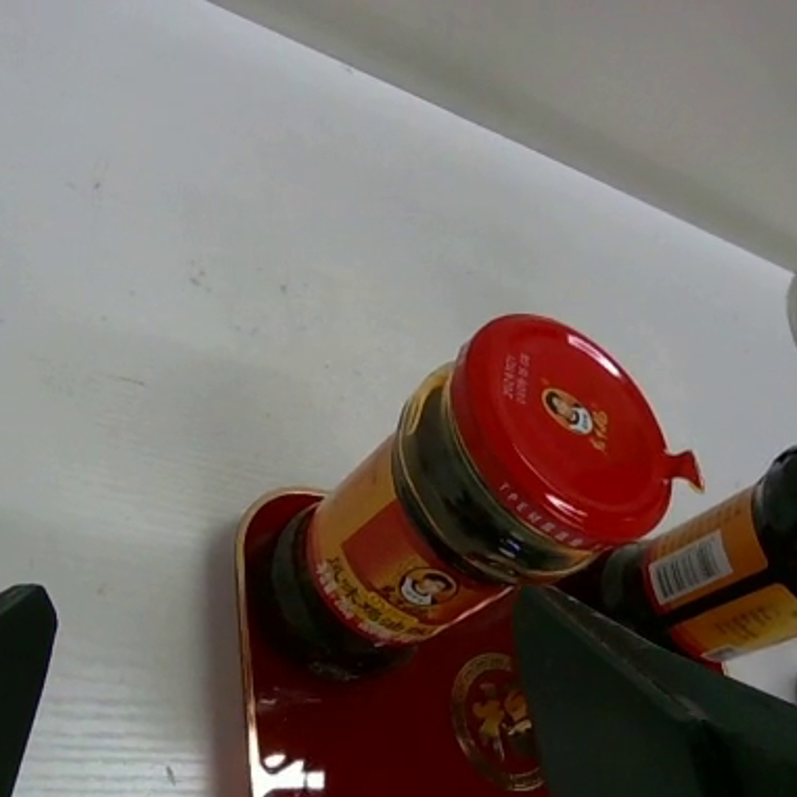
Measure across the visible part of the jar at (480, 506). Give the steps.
Real span: about 13.6 cm
Edge pixels: (308, 664), (624, 375)
Span in pixels = sqrt((624 - 308)^2 + (664 - 375)^2) = 428 px
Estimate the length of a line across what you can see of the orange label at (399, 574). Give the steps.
Real span: about 5.2 cm
Edge pixels: (335, 490), (440, 628)
Span in pixels = sqrt((440 - 335)^2 + (628 - 490)^2) = 173 px
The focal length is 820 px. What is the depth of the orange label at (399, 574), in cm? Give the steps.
Depth = focal length * real span / span in pixels = 820 * 5.2 / 173 = 24.6 cm
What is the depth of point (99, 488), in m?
0.290
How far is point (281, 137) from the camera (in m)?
0.431
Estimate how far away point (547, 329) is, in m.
0.213
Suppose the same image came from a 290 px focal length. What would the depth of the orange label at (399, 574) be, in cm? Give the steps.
Depth = focal length * real span / span in pixels = 290 * 5.2 / 173 = 8.7 cm
